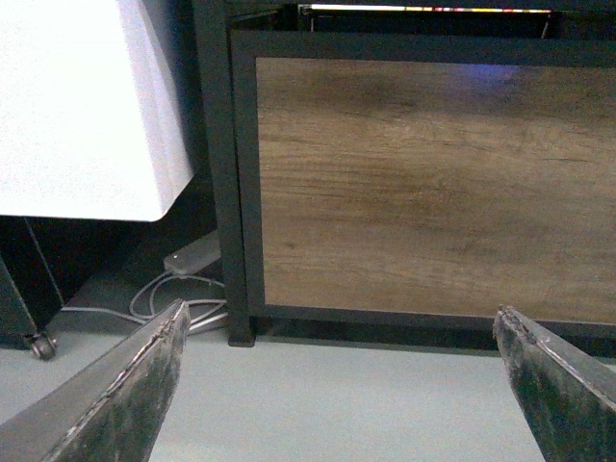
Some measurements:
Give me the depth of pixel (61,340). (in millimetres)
748 millimetres
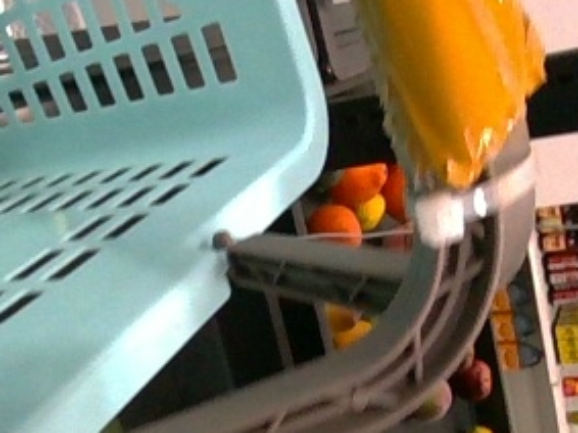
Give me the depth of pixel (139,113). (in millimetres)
364 millimetres
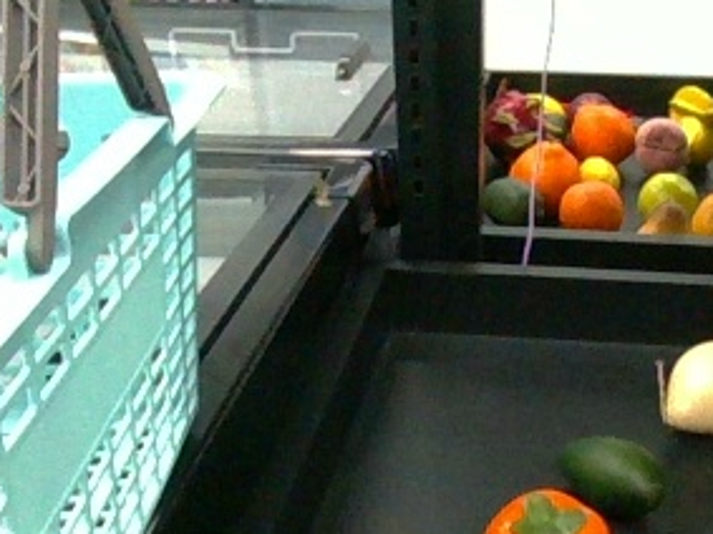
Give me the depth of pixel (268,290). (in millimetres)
773 millimetres
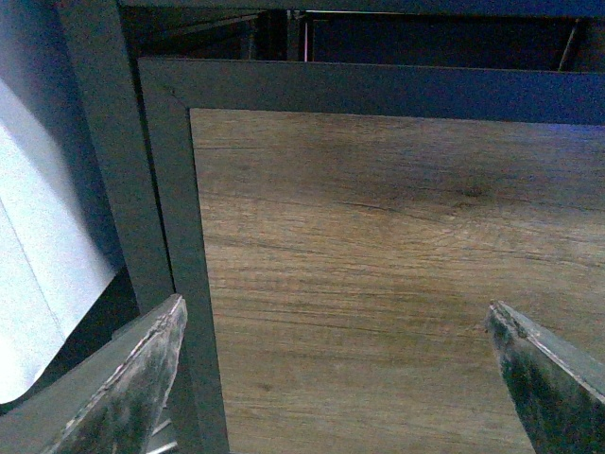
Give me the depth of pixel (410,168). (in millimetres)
224 millimetres
